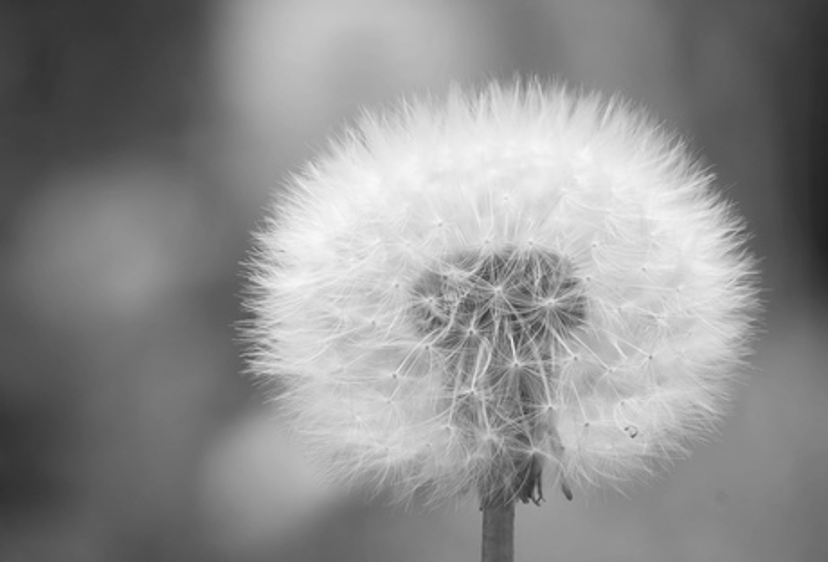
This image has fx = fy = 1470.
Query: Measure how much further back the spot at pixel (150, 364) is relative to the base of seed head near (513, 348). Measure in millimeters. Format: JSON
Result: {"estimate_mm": 39}
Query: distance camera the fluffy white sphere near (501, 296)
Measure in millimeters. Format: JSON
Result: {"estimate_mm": 126}
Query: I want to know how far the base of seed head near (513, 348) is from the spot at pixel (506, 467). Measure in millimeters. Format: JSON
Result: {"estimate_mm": 10}
